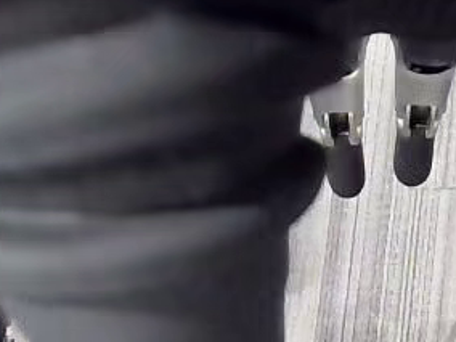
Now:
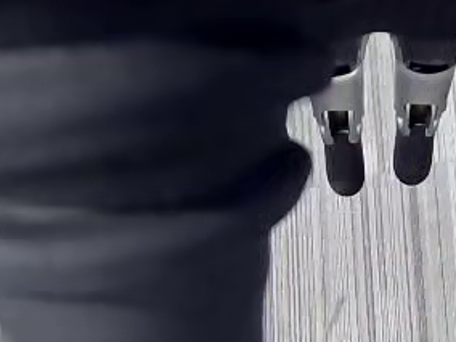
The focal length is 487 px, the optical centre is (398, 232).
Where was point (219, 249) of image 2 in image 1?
on the gripper
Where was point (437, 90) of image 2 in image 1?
on the gripper
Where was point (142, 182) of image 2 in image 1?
on the gripper
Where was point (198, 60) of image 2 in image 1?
on the gripper
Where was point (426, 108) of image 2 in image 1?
on the gripper
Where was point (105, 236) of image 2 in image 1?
on the gripper
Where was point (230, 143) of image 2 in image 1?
on the gripper
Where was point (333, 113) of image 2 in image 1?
on the gripper
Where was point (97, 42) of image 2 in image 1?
on the gripper
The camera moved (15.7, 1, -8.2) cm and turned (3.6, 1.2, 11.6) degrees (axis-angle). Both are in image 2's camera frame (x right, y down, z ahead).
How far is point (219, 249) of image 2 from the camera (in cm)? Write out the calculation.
Same point in image 1: it moves with the camera, so can't triangulate
Depth by eye ≈ 6.0 cm
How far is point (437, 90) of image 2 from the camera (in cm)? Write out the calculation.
Same point in image 1: it moves with the camera, so can't triangulate
Depth by eye ≈ 14.0 cm
